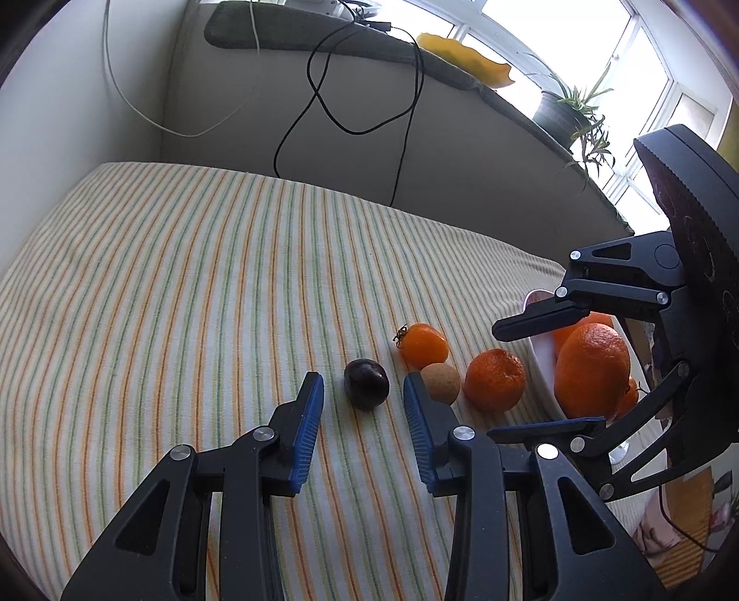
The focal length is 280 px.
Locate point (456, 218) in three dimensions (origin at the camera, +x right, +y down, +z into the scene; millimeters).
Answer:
(189, -181, 543)

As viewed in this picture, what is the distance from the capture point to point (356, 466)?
109 millimetres

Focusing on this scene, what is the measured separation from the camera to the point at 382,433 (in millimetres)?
125

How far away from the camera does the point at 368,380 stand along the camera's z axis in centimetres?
12.1

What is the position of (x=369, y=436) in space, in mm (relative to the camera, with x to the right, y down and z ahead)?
(2, 60, 121)

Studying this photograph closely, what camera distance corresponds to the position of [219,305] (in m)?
0.133

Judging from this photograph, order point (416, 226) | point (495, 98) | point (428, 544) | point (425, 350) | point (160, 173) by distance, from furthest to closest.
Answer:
point (495, 98), point (416, 226), point (160, 173), point (425, 350), point (428, 544)

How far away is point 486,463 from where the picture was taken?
61 millimetres

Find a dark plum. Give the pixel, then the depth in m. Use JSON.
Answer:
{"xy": [366, 384], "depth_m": 0.120}

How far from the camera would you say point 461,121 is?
14.99 inches

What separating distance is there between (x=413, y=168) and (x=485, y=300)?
0.315 metres

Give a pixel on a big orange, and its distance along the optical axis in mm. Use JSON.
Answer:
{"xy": [592, 370], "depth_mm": 124}

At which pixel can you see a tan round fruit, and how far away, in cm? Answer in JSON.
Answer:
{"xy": [442, 383], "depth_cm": 13.3}

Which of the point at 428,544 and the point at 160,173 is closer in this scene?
the point at 428,544

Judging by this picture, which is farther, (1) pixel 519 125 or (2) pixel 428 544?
(1) pixel 519 125

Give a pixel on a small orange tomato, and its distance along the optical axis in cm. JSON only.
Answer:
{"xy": [423, 346], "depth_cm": 14.9}

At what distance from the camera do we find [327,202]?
23.2 centimetres

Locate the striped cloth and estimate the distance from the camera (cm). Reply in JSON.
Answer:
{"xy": [185, 278], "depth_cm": 13.4}

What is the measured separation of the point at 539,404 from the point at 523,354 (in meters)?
0.043

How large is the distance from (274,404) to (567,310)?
14.7cm

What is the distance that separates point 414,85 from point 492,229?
1.212 ft

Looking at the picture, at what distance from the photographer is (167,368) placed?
4.00 inches

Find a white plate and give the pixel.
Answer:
(541, 365)
